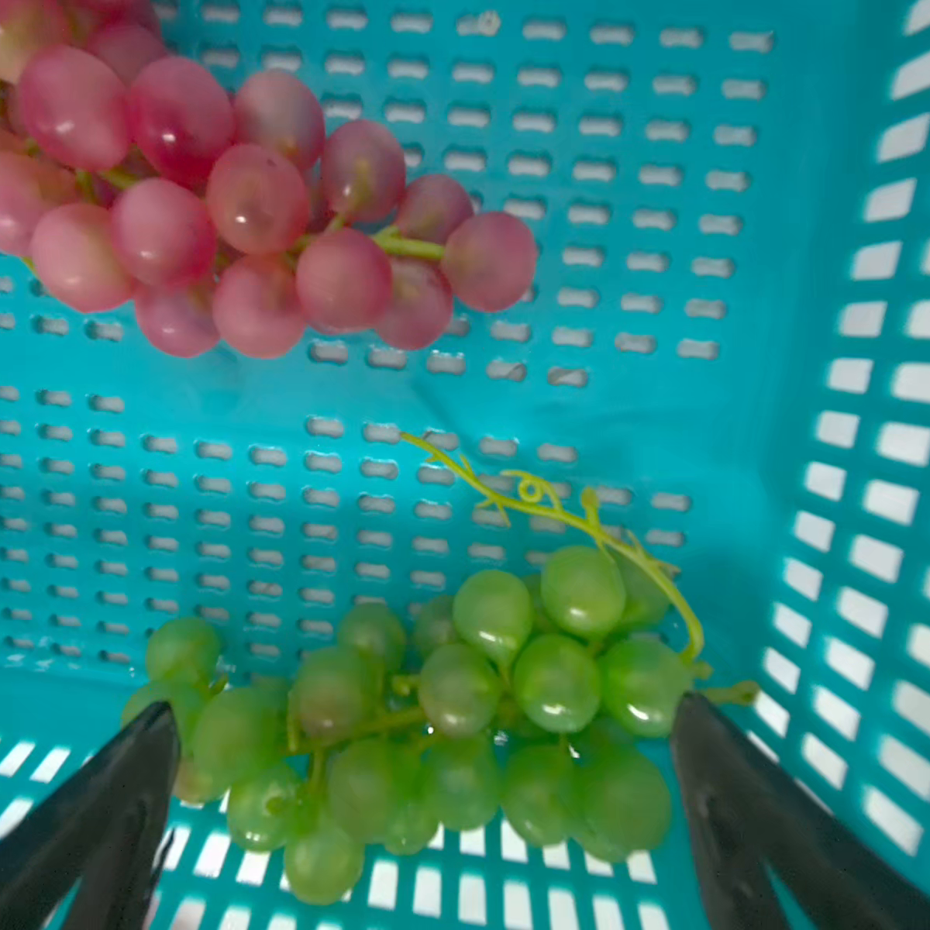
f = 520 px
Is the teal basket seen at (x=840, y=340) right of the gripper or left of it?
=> Right.
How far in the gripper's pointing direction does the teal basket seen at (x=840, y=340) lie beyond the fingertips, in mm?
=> Approximately 52 mm.
